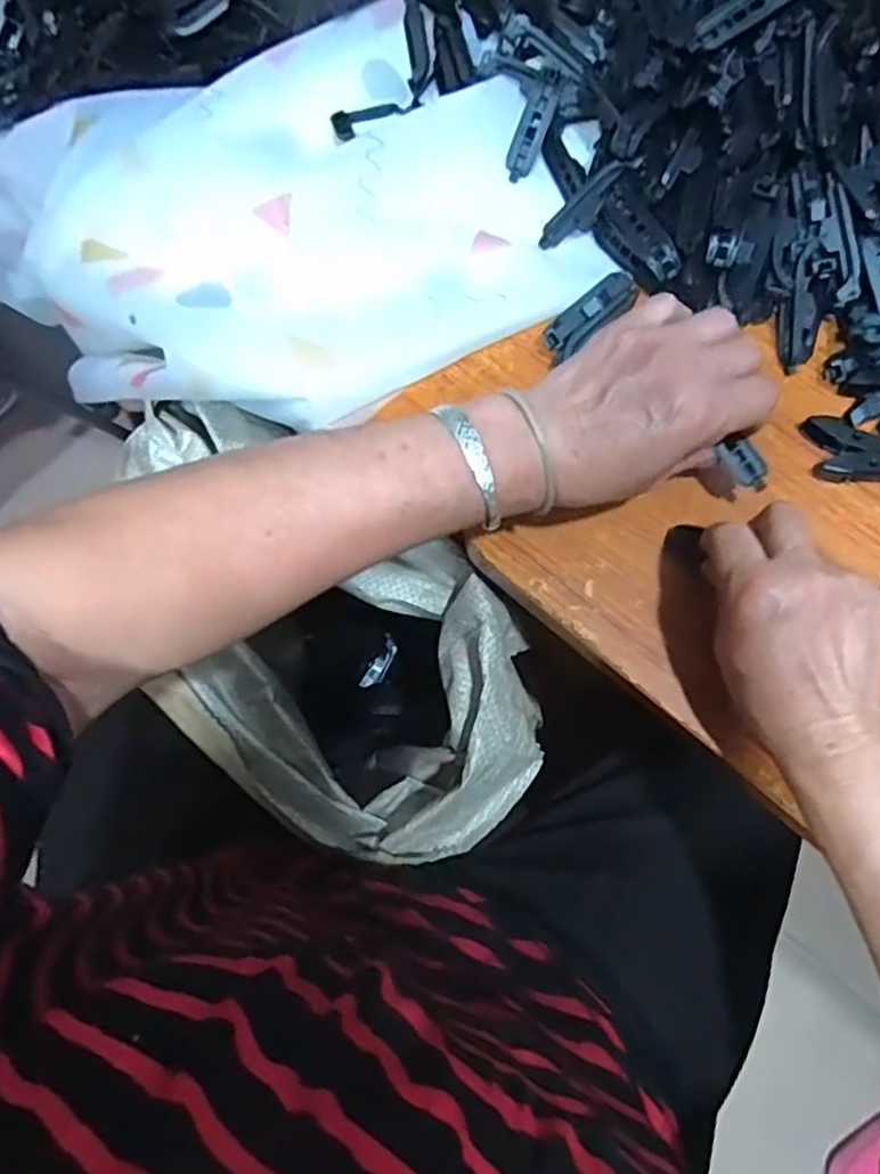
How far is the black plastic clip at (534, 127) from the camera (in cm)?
46.5
